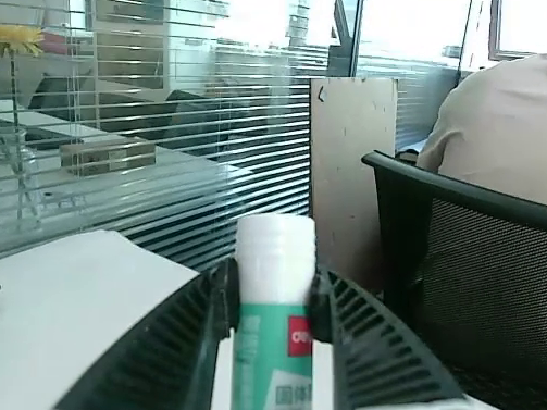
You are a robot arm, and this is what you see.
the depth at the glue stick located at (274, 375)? 130 mm
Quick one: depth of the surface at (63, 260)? 727 mm
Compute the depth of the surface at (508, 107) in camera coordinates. 766 mm
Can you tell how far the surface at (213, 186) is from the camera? 1076 mm
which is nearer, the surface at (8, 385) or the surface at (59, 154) the surface at (8, 385)
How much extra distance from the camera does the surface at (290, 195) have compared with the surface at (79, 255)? 530 mm
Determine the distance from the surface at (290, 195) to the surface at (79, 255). 634 mm
